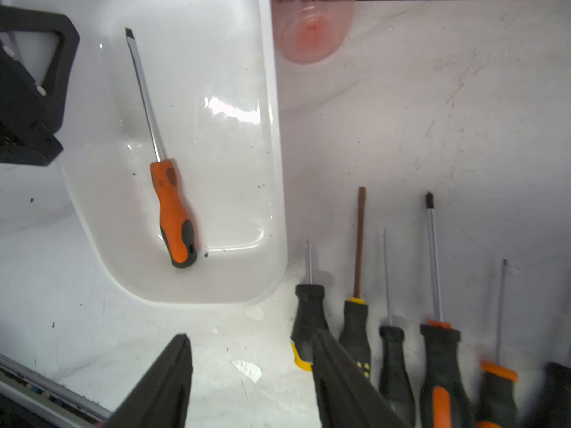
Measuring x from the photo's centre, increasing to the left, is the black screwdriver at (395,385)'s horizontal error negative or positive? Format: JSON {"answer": "negative"}
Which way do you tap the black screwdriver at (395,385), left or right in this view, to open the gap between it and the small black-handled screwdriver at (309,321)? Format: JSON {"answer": "right"}
